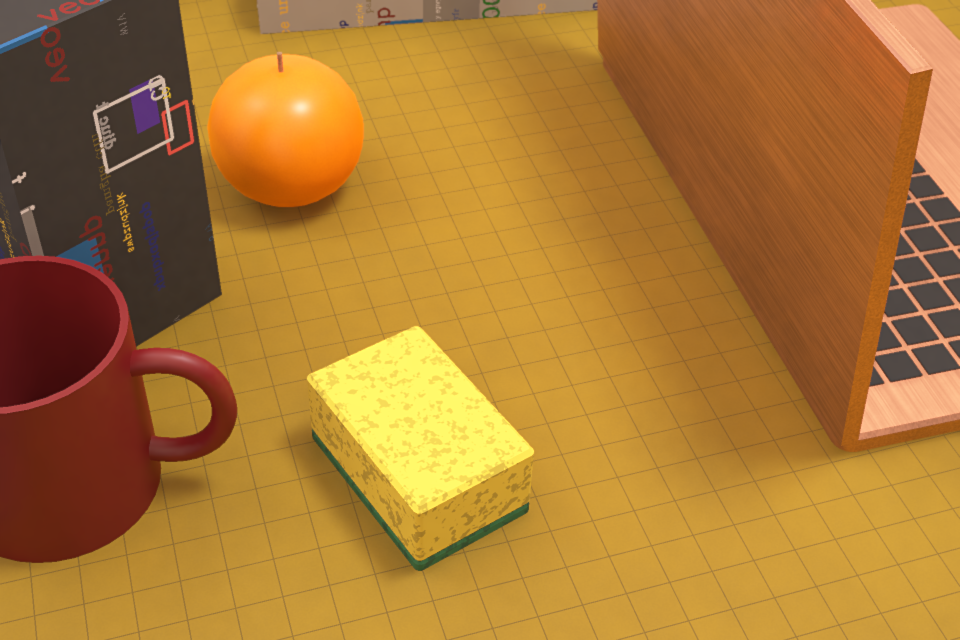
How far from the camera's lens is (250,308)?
63.0 centimetres

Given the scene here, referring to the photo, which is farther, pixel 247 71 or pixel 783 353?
pixel 247 71

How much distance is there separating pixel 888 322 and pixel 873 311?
115 millimetres

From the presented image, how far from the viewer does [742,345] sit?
24.48 inches

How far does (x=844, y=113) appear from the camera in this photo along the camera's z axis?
0.484m

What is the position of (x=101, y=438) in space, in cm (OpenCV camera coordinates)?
(-14.1, 4.4, 49.5)

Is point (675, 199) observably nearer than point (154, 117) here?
No

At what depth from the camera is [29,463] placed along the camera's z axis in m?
0.483

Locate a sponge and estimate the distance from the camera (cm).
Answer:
(420, 446), 52.0 cm

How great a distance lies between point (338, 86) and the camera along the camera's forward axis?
65.4 centimetres

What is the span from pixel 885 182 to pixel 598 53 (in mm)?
354

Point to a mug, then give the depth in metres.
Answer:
(88, 429), 0.487 metres

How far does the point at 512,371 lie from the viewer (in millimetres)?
606

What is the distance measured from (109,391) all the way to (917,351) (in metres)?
0.354

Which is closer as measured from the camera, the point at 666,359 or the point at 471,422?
the point at 471,422

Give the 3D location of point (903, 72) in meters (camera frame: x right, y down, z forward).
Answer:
(0.138, -0.081, 0.434)

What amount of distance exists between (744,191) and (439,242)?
156 mm

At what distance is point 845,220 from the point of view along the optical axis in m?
0.506

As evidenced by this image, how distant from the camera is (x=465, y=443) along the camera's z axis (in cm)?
52.2
